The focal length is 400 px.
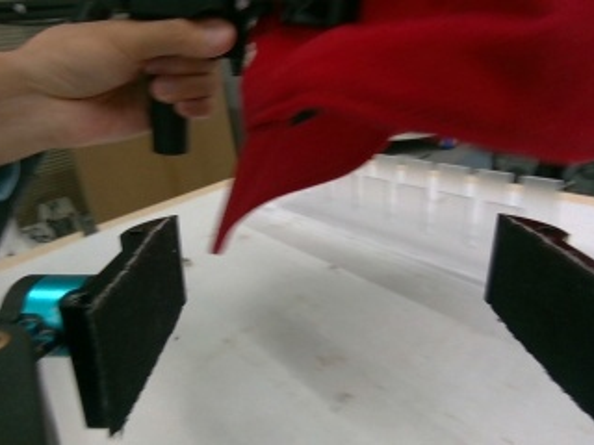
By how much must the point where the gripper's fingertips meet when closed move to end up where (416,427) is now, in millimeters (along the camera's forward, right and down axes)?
(92, 53, 96)

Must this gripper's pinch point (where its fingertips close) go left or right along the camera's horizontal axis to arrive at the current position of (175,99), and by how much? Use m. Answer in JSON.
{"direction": "left", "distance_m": 0.078}

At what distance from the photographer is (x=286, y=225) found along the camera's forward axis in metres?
0.456

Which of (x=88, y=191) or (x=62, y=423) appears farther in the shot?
(x=88, y=191)

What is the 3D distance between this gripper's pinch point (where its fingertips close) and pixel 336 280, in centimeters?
23.1

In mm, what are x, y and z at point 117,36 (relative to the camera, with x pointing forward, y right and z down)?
(201, -91, -94)

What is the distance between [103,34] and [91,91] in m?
0.034

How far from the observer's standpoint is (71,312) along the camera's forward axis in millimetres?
61

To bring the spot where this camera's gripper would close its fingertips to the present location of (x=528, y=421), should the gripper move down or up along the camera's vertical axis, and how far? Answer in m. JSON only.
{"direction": "down", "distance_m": 0.090}

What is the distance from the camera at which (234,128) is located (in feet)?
7.612

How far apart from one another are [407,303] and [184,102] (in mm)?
206

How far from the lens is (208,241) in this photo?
447 mm

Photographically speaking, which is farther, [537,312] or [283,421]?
[283,421]

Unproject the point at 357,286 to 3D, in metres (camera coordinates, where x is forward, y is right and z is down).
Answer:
(0.326, 0.049, 0.052)

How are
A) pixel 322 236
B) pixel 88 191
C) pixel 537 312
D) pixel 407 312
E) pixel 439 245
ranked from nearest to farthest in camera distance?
1. pixel 537 312
2. pixel 407 312
3. pixel 439 245
4. pixel 322 236
5. pixel 88 191

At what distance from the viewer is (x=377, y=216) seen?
376 mm

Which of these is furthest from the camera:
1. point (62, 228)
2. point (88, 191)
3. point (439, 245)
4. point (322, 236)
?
point (62, 228)

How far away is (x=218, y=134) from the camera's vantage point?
1.987 meters

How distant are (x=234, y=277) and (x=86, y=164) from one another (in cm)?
160.5

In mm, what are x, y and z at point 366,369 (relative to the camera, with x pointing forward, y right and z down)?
(244, 42, 90)

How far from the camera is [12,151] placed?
0.224 m

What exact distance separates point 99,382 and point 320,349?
21.6 centimetres

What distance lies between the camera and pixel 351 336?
0.274 meters

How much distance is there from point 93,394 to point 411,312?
0.253 meters

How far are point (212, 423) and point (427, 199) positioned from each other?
0.227 meters

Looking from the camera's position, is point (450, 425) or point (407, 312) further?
point (407, 312)

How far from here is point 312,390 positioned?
9.25 inches
